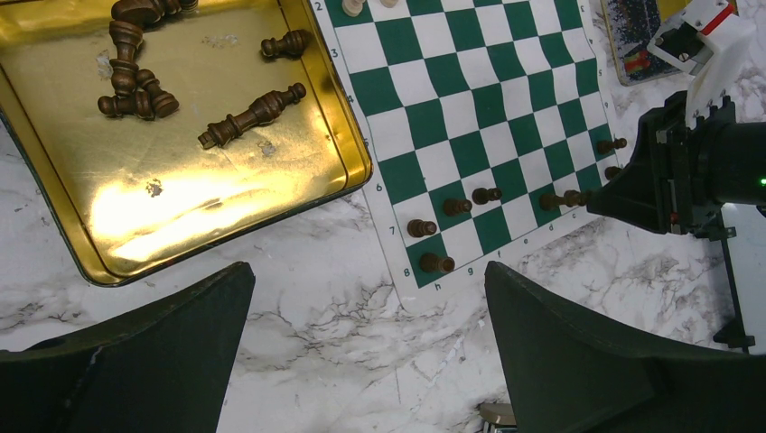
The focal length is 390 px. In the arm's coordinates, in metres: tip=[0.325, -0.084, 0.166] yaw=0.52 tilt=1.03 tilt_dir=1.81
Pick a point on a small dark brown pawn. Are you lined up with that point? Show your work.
Small dark brown pawn: pixel (434, 263)
Where the gripper would land if lowered straight down: (285, 264)
Gap right in the picture ≈ 0.116 m
Gap up in the picture ≈ -0.001 m
Picture right, in the arm's axes = (cos(yaw), sin(yaw)) = (cos(0.52), sin(0.52)) = (0.868, 0.497)
Picture up, in the arm's axes = (-sin(yaw), cos(yaw)) = (-0.497, 0.868)
Move = gap right · picture right + gap up · picture up = 0.116 · (0.868, 0.497) + (-0.001) · (-0.497, 0.868) = (0.101, 0.057) m
New position = tip + move = (0.325, -0.084) + (0.101, 0.057) = (0.426, -0.027) m
Distance to move = √(0.101² + 0.057²) = 0.116 m
Lined up (within 0.02 m)? 0.116 ≥ 0.02, so no
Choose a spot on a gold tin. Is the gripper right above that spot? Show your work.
Gold tin: pixel (153, 198)
Where the gripper would land if lowered straight down: (285, 264)
Gap right in the picture ≈ -0.085 m
Gap up in the picture ≈ 0.042 m
Picture right, in the arm's axes = (cos(yaw), sin(yaw)) = (cos(0.52), sin(0.52)) = (0.868, 0.497)
Picture up, in the arm's axes = (-sin(yaw), cos(yaw)) = (-0.497, 0.868)
Move = gap right · picture right + gap up · picture up = -0.085 · (0.868, 0.497) + 0.042 · (-0.497, 0.868) = (-0.095, -0.006) m
New position = tip + move = (0.325, -0.084) + (-0.095, -0.006) = (0.230, -0.090) m
Distance to move = √((-0.095)² + (-0.006)²) = 0.095 m
Lined up (within 0.02 m)? 0.095 ≥ 0.02, so no
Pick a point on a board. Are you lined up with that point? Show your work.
Board: pixel (471, 74)
Where the gripper would land if lowered straight down: (285, 264)
Gap right in the picture ≈ 0.164 m
Gap up in the picture ≈ 0.174 m
Picture right, in the arm's axes = (cos(yaw), sin(yaw)) = (cos(0.52), sin(0.52)) = (0.868, 0.497)
Picture up, in the arm's axes = (-sin(yaw), cos(yaw)) = (-0.497, 0.868)
Move = gap right · picture right + gap up · picture up = 0.164 · (0.868, 0.497) + 0.174 · (-0.497, 0.868) = (0.056, 0.233) m
New position = tip + move = (0.325, -0.084) + (0.056, 0.233) = (0.381, 0.149) m
Distance to move = √(0.056² + 0.233²) = 0.240 m
Lined up (within 0.02 m)? 0.240 ≥ 0.02, so no
